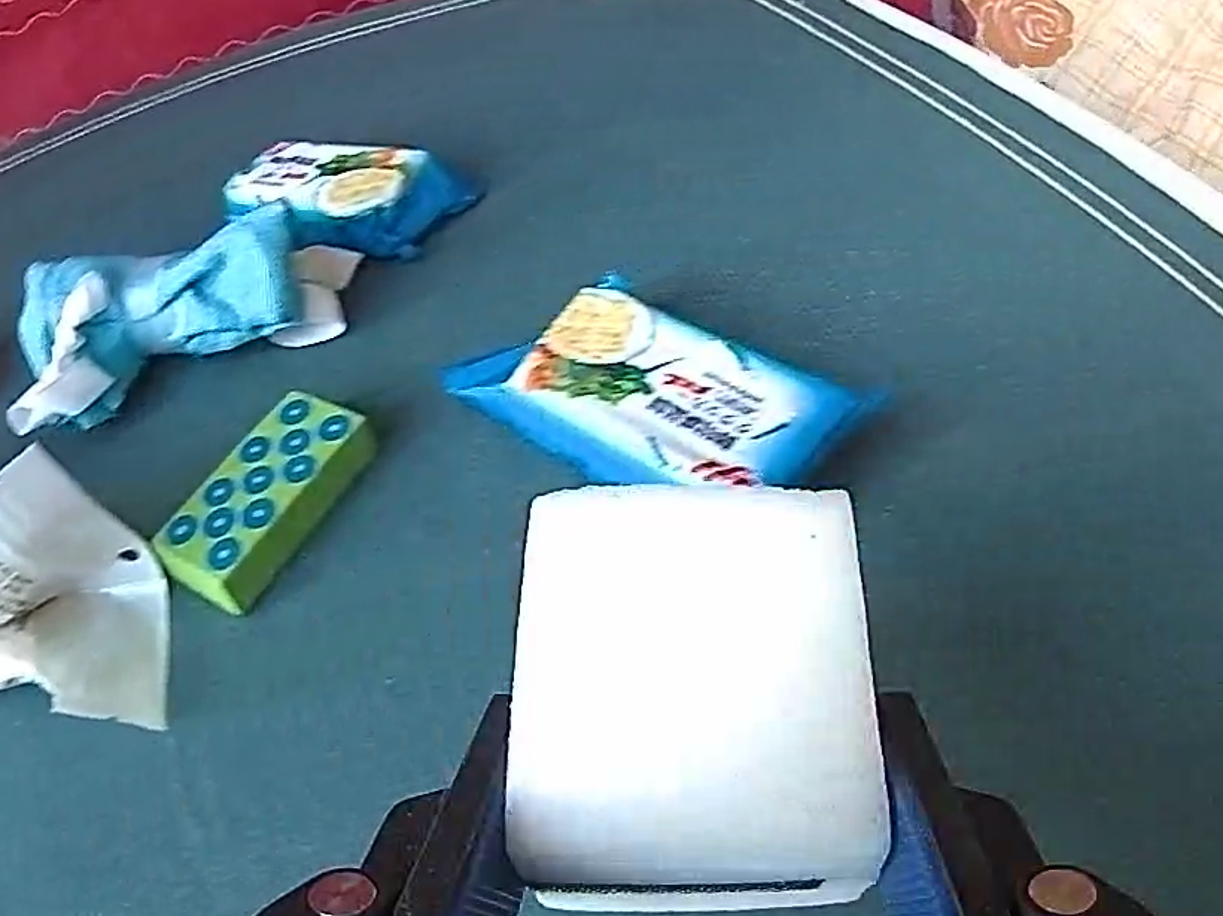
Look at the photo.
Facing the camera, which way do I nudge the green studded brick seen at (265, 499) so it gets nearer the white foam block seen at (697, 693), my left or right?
left
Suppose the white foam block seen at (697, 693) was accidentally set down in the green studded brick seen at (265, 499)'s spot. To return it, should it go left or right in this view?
right
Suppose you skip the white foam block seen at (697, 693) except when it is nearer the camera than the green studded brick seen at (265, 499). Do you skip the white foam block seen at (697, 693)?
no
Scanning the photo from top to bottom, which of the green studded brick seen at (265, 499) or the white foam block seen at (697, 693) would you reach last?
the white foam block
